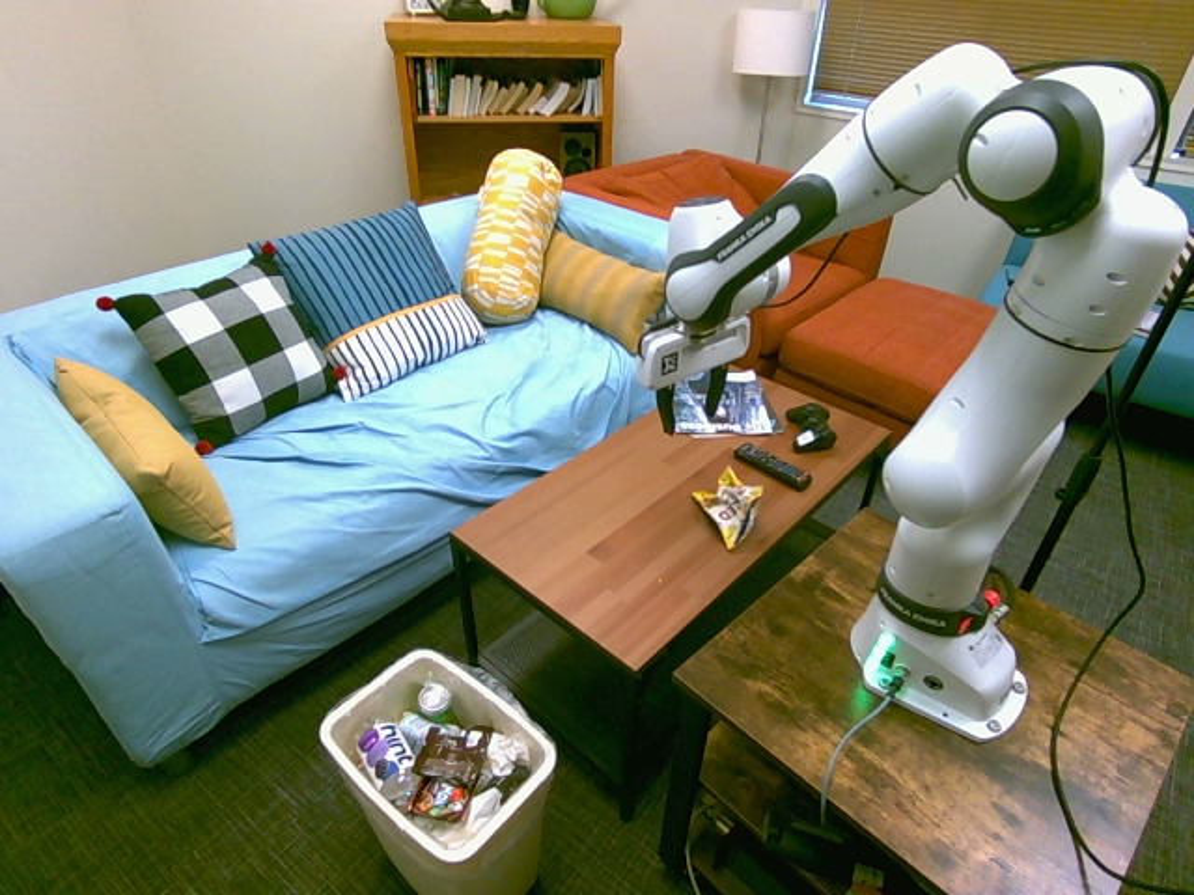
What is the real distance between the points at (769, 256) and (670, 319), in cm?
26.0
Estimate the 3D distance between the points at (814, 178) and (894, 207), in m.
0.090
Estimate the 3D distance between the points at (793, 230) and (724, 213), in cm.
19.9
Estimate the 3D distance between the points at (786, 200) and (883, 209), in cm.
10.0
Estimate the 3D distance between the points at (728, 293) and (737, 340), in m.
0.270
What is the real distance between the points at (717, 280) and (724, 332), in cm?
24.8
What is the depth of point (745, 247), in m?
0.837
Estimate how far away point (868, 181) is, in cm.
75.1
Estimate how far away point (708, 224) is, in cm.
97.3
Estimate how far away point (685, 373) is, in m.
1.103
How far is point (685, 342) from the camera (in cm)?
107.4
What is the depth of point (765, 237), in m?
0.817
